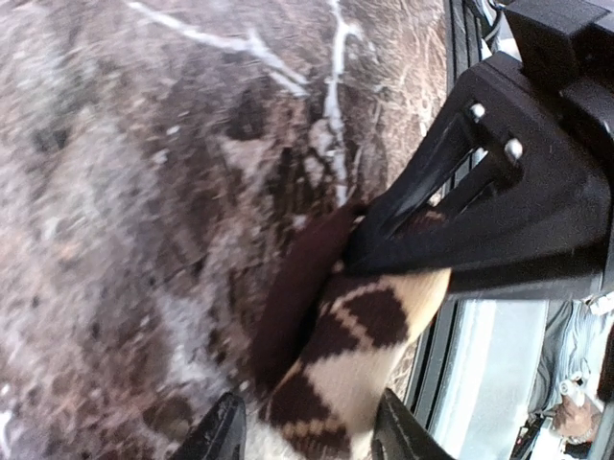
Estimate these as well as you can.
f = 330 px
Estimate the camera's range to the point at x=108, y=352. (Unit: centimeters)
7 centimeters
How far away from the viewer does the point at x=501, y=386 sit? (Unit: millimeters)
286 millimeters
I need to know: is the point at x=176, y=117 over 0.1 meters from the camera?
No
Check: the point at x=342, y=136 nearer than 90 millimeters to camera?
No
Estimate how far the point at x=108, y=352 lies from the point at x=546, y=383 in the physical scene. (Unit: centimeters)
97 centimeters
